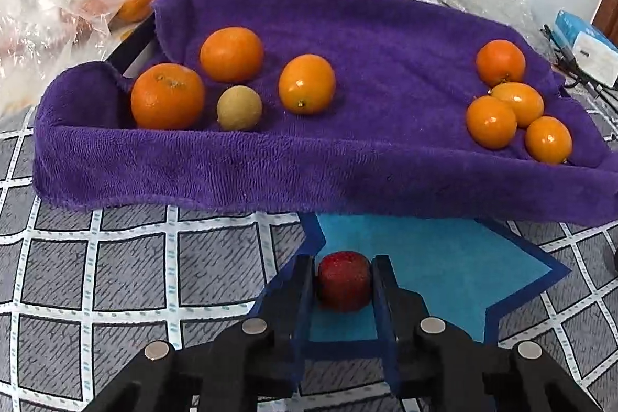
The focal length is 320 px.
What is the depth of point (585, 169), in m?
0.141
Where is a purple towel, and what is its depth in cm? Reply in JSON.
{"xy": [392, 146], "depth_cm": 12.3}
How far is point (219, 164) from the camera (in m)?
0.116
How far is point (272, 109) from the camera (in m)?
0.174
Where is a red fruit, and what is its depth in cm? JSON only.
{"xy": [345, 283], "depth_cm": 10.8}
